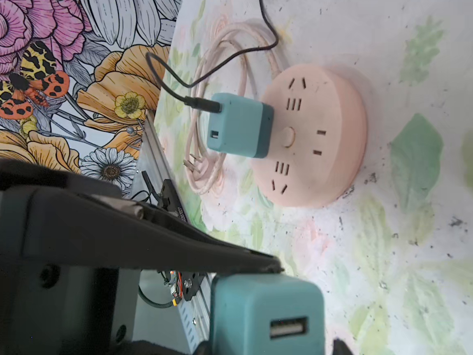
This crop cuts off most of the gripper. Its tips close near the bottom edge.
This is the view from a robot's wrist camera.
claw tip to the teal plug located at <239, 127> distance: 0.151 m
fingertip offset to the round power strip located at <308, 170>: right: 0.024 m; up: 0.015 m; forward: 0.120 m
